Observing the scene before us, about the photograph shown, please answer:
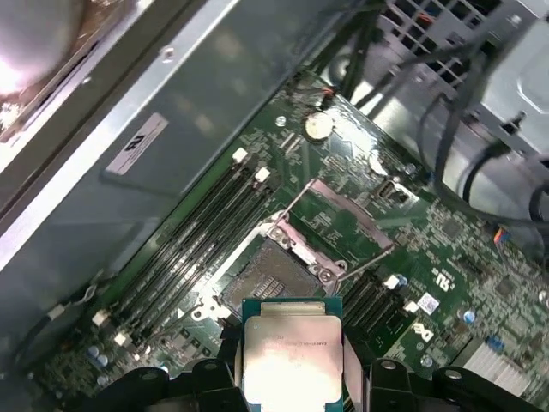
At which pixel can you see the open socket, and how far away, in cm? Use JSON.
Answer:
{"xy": [268, 287], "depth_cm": 24.6}

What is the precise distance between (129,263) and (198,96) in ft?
0.50

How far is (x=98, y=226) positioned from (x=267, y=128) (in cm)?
13.7

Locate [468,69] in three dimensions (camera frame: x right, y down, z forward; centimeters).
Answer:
(10.5, -7.6, 18.1)

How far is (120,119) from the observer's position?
0.331 feet

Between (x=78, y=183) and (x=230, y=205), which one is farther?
(x=230, y=205)

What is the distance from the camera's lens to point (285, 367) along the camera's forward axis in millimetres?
143

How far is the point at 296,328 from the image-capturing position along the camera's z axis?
0.14 m

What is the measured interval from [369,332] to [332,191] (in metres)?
0.10

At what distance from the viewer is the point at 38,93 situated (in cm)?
26.6

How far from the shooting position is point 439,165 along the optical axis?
0.695ft

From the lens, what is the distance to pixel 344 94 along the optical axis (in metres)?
0.26

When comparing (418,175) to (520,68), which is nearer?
(520,68)

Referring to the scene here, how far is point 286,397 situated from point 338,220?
0.444ft

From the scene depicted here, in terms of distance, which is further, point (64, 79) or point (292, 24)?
point (64, 79)

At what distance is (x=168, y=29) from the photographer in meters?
0.10

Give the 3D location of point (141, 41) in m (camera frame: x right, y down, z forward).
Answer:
(-0.039, -0.050, 0.100)

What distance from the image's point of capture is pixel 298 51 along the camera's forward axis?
22.7 cm
